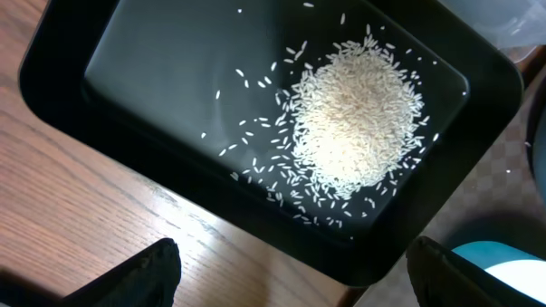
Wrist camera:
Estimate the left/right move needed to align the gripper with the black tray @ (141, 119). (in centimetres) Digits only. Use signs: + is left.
+11.0

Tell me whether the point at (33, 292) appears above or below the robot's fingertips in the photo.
below

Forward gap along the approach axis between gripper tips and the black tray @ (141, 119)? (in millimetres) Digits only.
131

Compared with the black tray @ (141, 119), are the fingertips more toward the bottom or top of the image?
bottom

